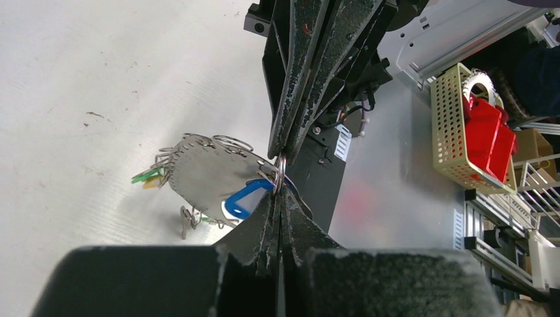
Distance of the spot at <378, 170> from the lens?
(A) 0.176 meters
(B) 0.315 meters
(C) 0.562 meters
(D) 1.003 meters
(C)
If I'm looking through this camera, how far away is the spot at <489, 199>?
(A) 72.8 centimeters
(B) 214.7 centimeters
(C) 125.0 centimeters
(A)
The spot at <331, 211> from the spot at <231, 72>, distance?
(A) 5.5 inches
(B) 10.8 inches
(B)
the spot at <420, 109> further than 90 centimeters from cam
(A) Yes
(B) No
(B)
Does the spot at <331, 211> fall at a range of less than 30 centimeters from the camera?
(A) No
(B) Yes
(A)
